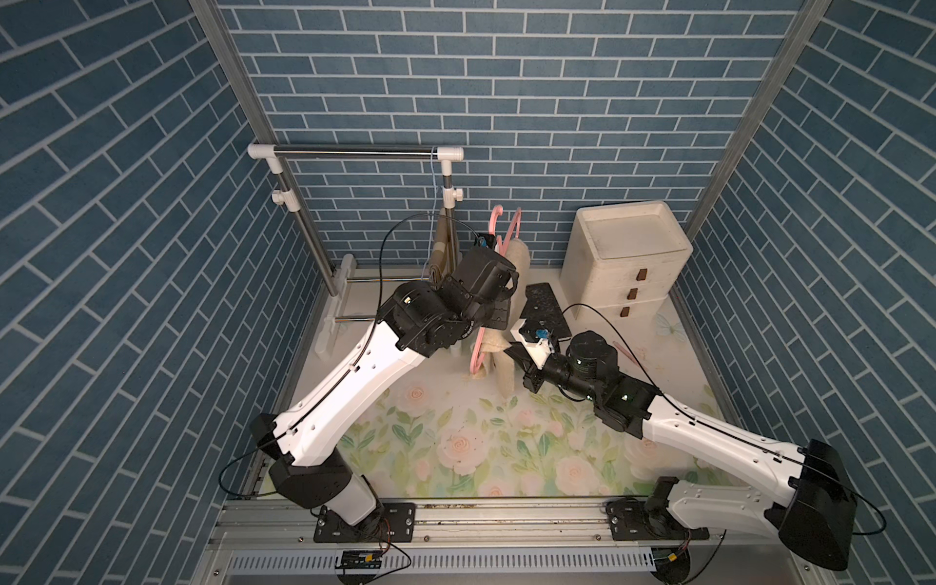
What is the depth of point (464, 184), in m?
1.03
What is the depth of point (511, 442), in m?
0.86
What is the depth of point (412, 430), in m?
0.88
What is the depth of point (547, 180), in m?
1.02
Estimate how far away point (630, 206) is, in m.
1.02
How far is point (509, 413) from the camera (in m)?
0.91
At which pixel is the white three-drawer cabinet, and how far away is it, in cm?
(621, 262), 90.9 cm
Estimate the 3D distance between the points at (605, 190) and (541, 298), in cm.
36.5
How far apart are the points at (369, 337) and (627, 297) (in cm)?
80.3
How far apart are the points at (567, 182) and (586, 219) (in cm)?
12.1
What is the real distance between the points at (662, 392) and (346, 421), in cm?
45.6
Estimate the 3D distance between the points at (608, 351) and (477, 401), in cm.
47.2
